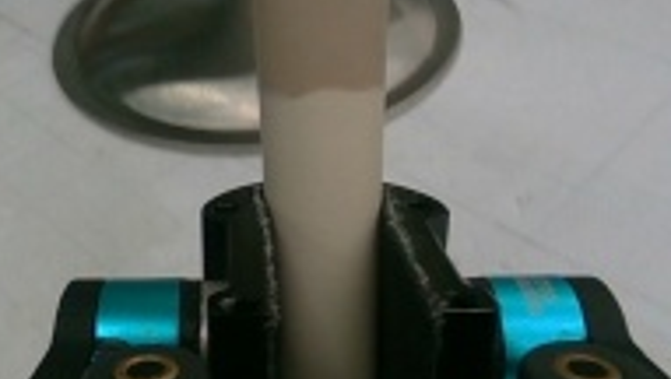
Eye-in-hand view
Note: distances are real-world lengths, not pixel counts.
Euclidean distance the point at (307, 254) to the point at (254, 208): 0.010 meters.
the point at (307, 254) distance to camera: 0.091 meters.
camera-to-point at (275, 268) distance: 0.093 meters.
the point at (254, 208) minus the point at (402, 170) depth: -0.130 meters.
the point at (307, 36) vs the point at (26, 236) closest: The point at (307, 36).
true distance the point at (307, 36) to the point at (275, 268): 0.028 meters.
